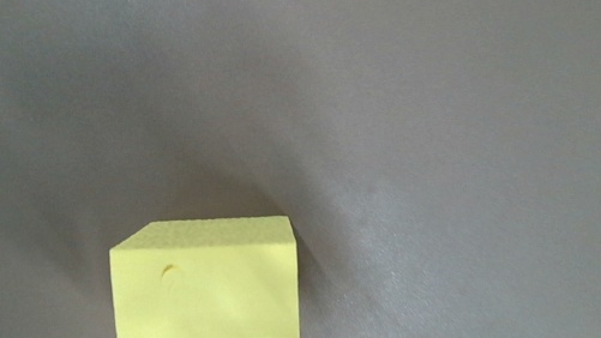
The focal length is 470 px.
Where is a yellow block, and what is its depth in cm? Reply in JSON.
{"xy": [204, 289], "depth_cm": 14.9}
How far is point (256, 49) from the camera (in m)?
0.195
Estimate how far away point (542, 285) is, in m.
0.205
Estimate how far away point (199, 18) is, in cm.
19.4
